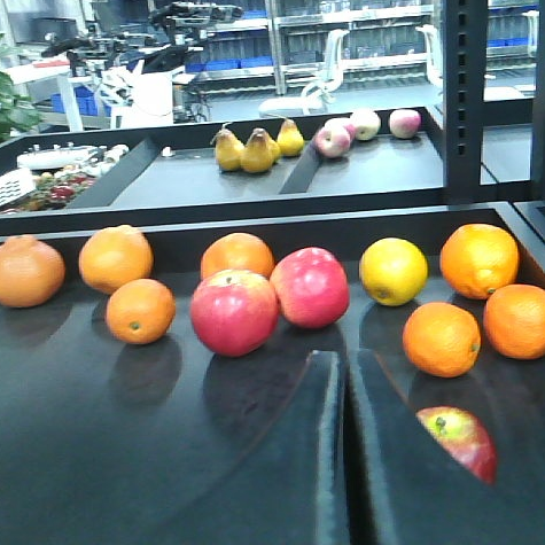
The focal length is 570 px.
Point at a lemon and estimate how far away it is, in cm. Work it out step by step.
Location: (392, 266)
Opposite edges: (369, 246), (417, 294)
Apparent size = sqrt((417 - 369)**2 + (294 - 246)**2) = 68 px
True size ~ 8.3 cm
Depth = focal length * true size / apparent size = 570 * 8.3 / 68 = 69.6 cm
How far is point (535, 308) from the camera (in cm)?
56.0
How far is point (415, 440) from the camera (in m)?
0.08
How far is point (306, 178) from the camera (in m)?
1.23
